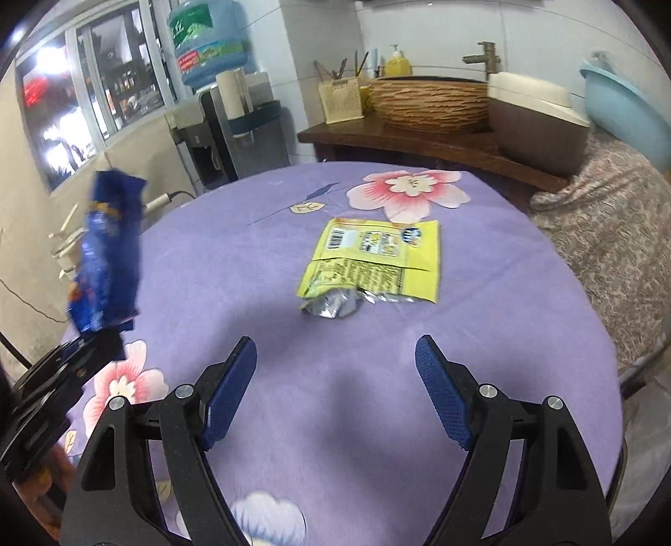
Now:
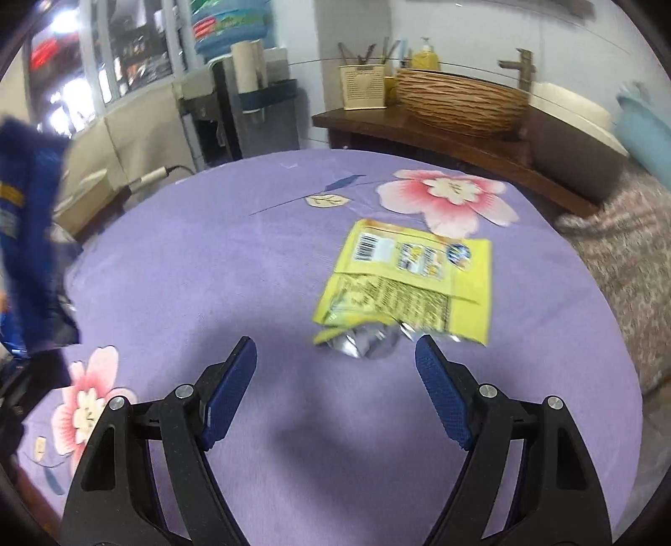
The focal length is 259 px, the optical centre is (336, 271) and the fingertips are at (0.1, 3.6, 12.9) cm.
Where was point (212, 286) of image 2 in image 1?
[220, 283]
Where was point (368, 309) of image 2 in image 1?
[336, 281]
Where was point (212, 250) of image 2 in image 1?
[217, 256]
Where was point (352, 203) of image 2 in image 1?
[326, 207]
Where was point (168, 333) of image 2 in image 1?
[182, 327]
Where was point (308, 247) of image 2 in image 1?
[293, 245]
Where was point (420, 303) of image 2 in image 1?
[378, 274]
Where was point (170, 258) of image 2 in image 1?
[182, 266]
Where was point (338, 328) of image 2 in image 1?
[314, 298]
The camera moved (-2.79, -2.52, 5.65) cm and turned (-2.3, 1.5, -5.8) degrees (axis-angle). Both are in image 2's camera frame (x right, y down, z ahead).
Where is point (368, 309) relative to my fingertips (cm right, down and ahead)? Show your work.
Same point in image 1: (336, 281)
Lens distortion: small
With the camera's turn undone = (336, 281) rotated by (2.3, -1.5, 5.8) degrees = (329, 270)
Shift in x = 329 − 368 = -39 px
Pixels from centre = 329 − 336 = -7 px
Depth = (focal length × move right − pixels from centre × move ahead) / shift = (259 × (-2.79) − (-7) × 5.65) / (-39) = (-722.61 − (-39.55)) / (-39) = -683.06 / (-39) = 17.5 cm
Right of the camera = (x − centre x) × depth / focal length = (368 − 336) × 17.5 / 259 = 2.2 cm
Down from the camera = (y − centre y) × depth / focal length = (309 − 271) × 17.5 / 259 = 2.6 cm
From the fingertips = (right, down, depth) − fingertips = (2.2, 2.6, 17.5) − (0.1, 3.6, 12.9) = (2.1, -1.0, 4.6) cm
If I closed now, would that point be between the fingertips? no
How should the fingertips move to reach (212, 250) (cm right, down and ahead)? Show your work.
Same point in image 1: (217, 256)
Lens distortion: too large to triangulate
Estimated depth ≈ 23.9 cm
Right of the camera ≈ -12.5 cm
Down from the camera ≈ -2.1 cm
From the fingertips = (right, down, depth) − fingertips = (-12.5, -2.1, 23.9) − (0.1, 3.6, 12.9) = (-12.6, -5.7, 11.0) cm
If I closed now, would that point be between the fingertips? no
